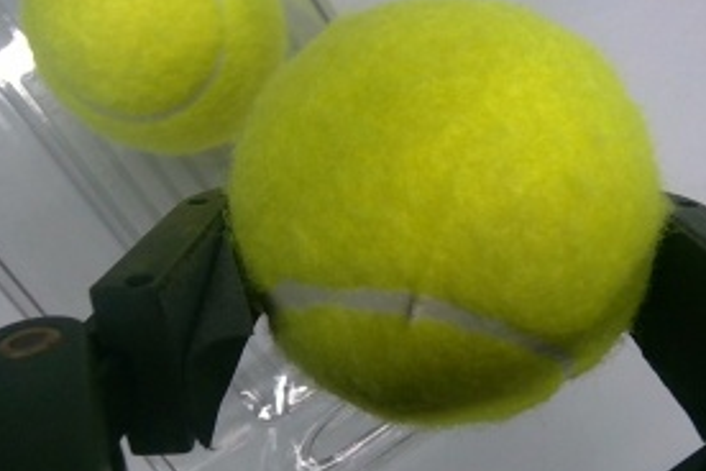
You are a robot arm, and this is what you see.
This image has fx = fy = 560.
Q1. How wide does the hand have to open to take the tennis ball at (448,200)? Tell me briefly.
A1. I'd put it at 5.5 cm.

